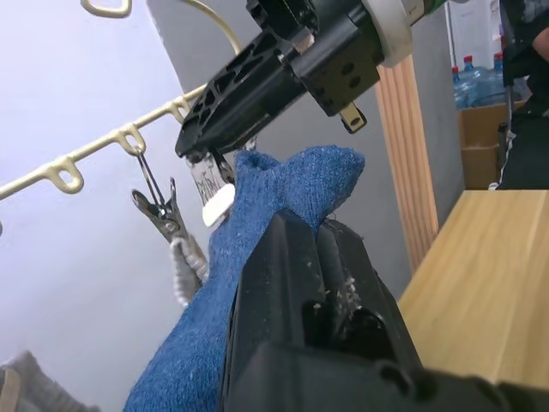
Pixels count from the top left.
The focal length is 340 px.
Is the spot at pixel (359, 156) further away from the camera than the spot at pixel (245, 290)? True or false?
true

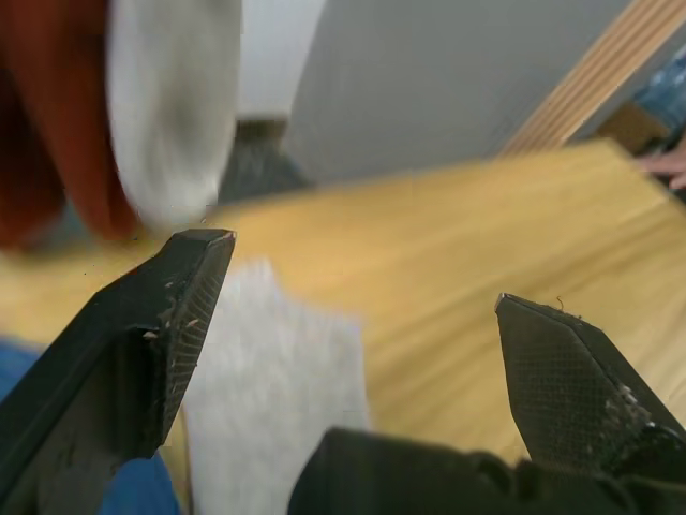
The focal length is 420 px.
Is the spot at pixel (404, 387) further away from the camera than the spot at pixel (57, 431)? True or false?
true

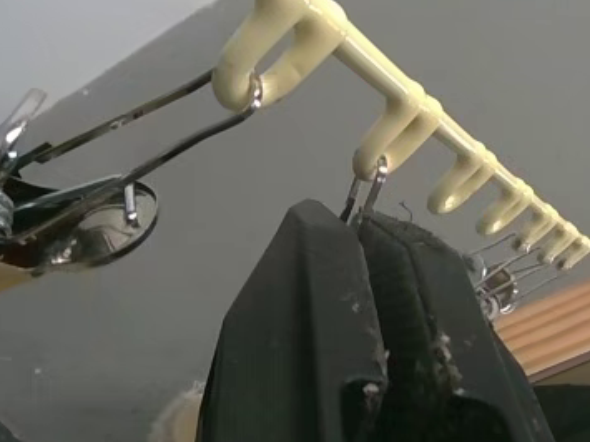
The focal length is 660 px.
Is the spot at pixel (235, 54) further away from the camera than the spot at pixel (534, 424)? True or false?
true

